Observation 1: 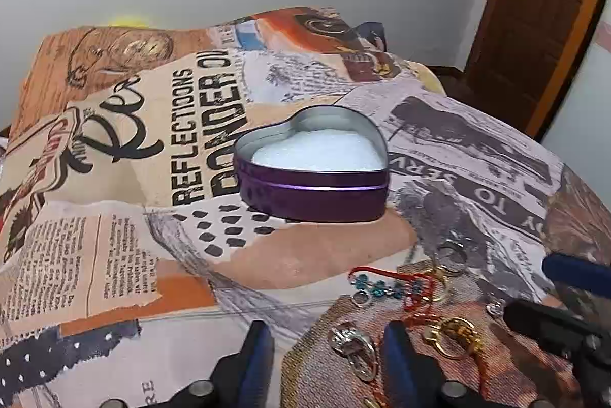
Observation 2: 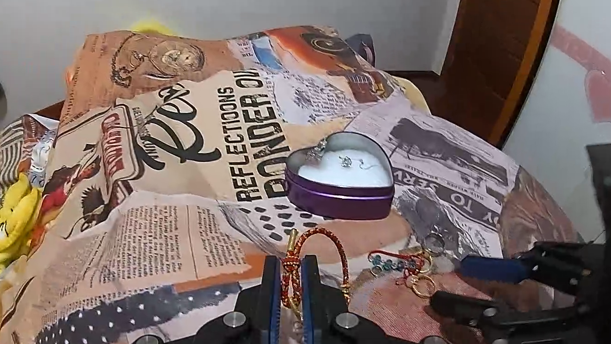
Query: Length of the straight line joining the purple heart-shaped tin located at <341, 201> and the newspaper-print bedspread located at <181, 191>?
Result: 139 mm
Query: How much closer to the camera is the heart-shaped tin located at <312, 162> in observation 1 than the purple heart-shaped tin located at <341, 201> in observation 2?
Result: 44 mm
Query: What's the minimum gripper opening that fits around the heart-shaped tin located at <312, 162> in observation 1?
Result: 90 mm
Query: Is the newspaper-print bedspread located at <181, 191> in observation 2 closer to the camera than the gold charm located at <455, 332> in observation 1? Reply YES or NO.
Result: NO
